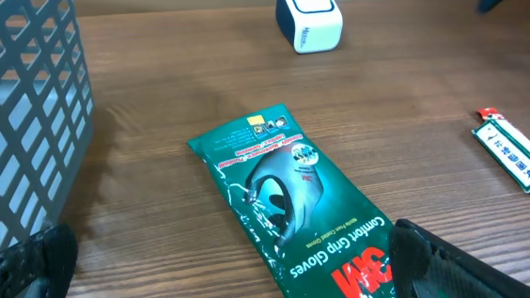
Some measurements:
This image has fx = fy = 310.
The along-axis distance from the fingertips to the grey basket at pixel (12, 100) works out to 111 millimeters.
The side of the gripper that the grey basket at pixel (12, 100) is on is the left.
